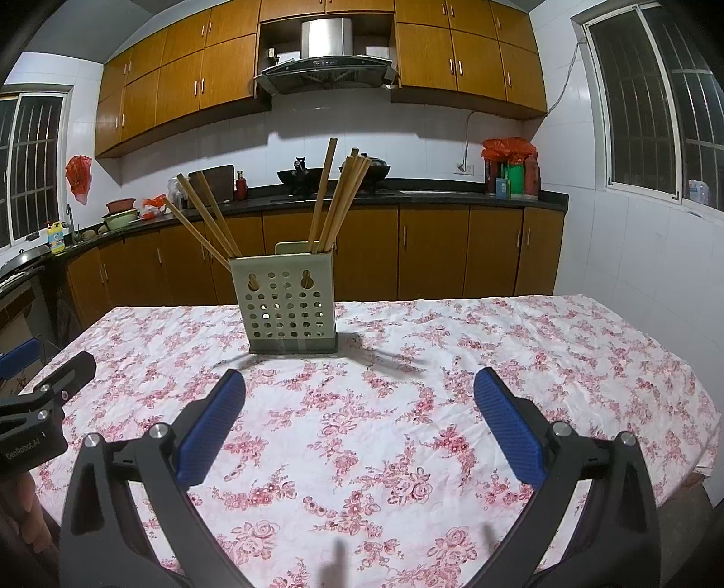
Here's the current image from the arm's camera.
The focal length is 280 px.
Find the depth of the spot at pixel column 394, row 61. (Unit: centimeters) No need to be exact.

Roughly 134 centimeters.

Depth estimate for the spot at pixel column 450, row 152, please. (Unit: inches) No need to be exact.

Roughly 72 inches.

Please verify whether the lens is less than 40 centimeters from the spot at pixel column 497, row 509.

Yes.

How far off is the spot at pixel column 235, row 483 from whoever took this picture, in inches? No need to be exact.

Roughly 7 inches.

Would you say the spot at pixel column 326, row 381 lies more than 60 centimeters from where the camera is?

No.

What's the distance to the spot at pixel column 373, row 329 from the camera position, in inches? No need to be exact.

Roughly 17 inches.

